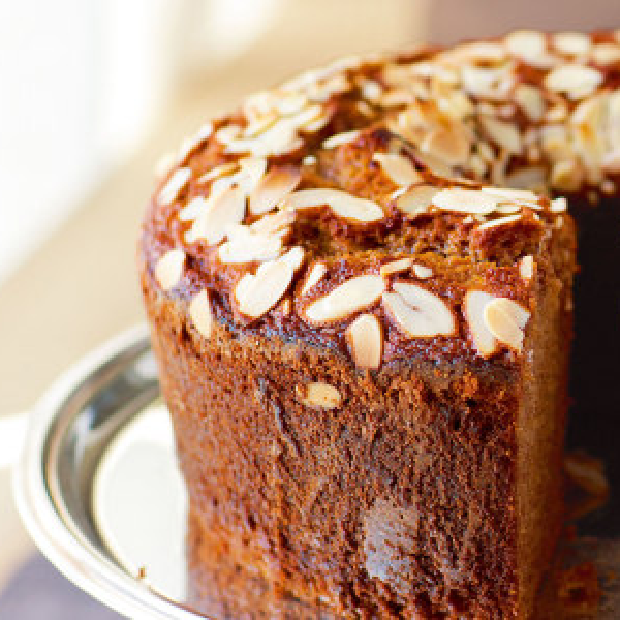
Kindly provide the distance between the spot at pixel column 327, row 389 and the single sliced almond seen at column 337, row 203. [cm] 4.6 centimetres
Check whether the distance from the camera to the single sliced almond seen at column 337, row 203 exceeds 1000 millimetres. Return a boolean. False
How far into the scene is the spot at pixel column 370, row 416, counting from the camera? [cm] Close to 44.5 centimetres.
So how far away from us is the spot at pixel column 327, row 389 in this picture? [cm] The camera is 44.4 centimetres from the spot at pixel column 327, row 389.
